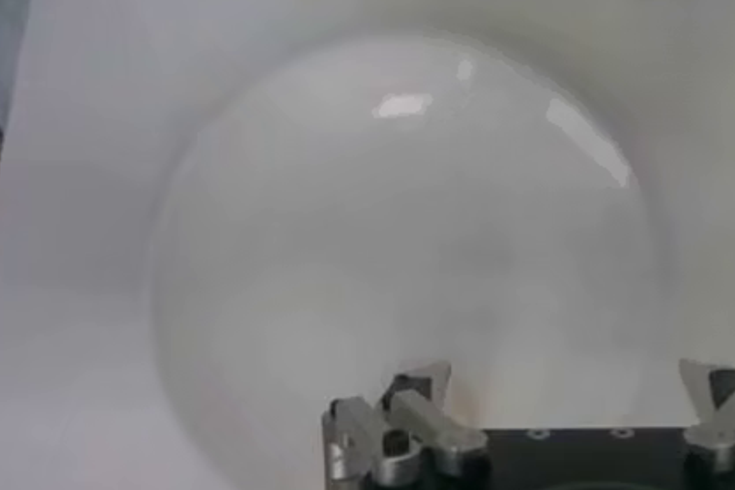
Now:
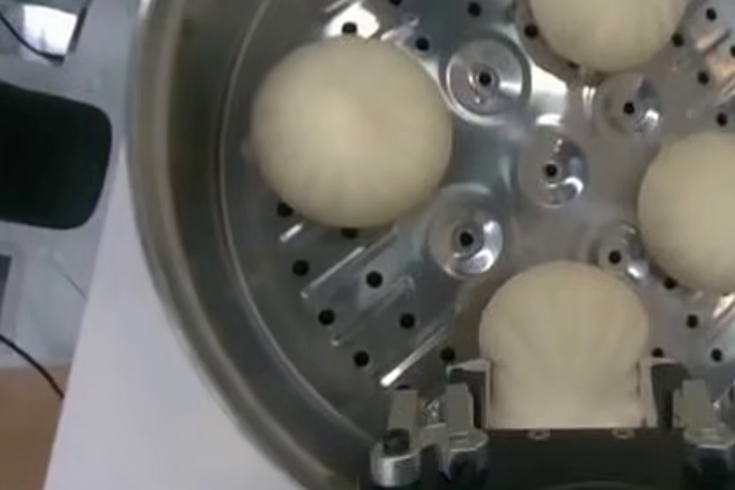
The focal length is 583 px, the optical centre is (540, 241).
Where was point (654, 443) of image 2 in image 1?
on the gripper
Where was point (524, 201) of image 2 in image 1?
out of view
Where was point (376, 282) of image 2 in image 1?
out of view
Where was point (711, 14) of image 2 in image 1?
out of view
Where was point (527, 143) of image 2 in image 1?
out of view
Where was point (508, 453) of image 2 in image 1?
on the gripper
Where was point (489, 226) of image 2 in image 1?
out of view
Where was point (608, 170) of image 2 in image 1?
out of view
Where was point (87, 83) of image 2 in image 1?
out of view
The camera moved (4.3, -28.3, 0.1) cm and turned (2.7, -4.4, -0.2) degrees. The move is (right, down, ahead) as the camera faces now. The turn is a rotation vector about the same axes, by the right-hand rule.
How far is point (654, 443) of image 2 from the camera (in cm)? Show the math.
In image 1: it moves with the camera, so can't triangulate
Depth ≈ 15.7 cm
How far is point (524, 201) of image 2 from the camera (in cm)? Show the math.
In image 1: out of view, so can't triangulate
Depth ≈ 26.6 cm
